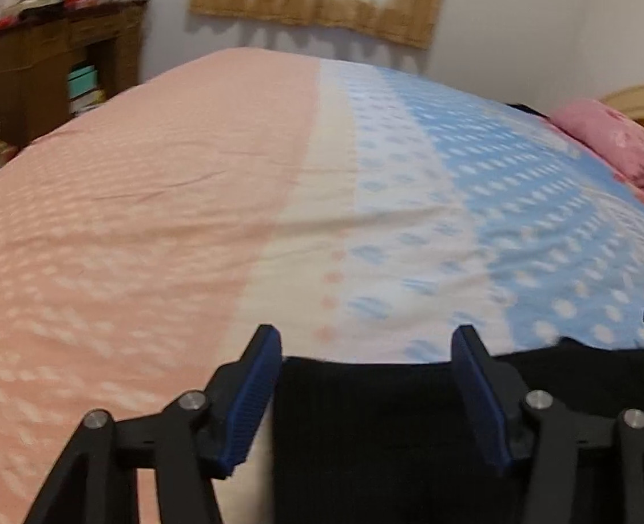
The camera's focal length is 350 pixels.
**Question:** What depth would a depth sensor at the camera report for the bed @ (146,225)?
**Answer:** 27.8 cm

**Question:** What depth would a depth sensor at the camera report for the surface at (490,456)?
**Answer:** 6.5 cm

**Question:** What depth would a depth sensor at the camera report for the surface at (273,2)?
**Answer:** 167.9 cm

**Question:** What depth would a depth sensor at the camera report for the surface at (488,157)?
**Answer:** 62.1 cm

